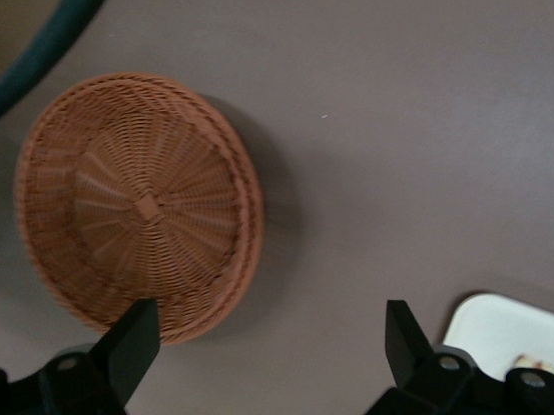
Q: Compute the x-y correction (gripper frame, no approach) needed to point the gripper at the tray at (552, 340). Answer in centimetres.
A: 26.0 centimetres right, 14.2 centimetres down.
